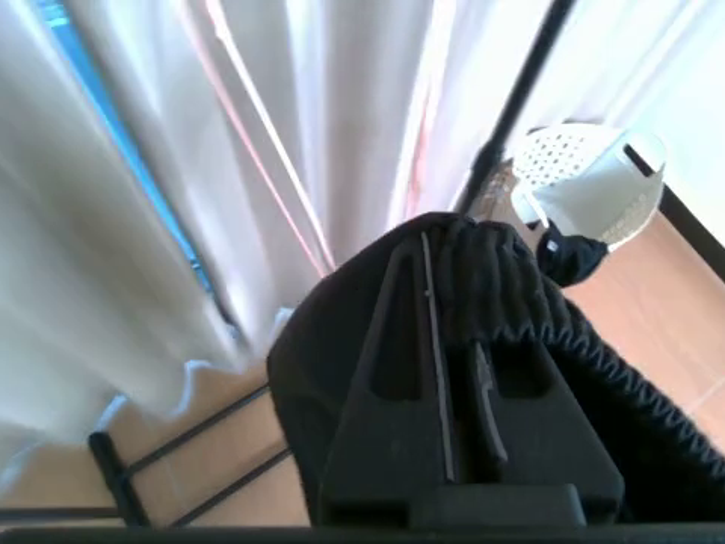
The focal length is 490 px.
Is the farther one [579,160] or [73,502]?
[579,160]

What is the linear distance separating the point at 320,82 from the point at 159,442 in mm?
971

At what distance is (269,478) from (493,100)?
988 millimetres

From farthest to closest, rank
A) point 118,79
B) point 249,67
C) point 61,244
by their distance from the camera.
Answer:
point 61,244 → point 249,67 → point 118,79

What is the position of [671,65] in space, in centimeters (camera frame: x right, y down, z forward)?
(86.1, -57.7, 131.7)

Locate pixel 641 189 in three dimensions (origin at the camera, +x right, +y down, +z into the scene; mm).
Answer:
(773, -230, 1321)

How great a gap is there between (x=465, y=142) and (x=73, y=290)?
2.523 feet

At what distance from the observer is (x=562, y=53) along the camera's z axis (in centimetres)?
96.5

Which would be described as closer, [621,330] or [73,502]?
[73,502]

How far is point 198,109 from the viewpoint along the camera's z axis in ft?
1.965

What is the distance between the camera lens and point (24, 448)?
1.178m

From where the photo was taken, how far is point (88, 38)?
0.438 metres

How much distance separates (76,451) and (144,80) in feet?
3.429

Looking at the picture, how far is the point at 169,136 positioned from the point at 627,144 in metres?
1.223

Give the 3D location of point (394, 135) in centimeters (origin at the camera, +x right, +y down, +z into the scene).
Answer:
(5.6, -23.4, 84.8)

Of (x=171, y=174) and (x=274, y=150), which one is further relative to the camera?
(x=274, y=150)

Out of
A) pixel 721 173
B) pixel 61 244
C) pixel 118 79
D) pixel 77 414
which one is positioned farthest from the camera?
pixel 721 173

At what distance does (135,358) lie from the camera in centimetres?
103.1

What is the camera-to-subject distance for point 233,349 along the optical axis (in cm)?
119.0

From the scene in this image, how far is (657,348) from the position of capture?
4.636ft

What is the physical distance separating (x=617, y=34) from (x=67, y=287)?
3.822 ft

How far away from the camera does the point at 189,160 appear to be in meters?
0.629

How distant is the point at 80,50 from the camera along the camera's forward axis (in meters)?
0.442
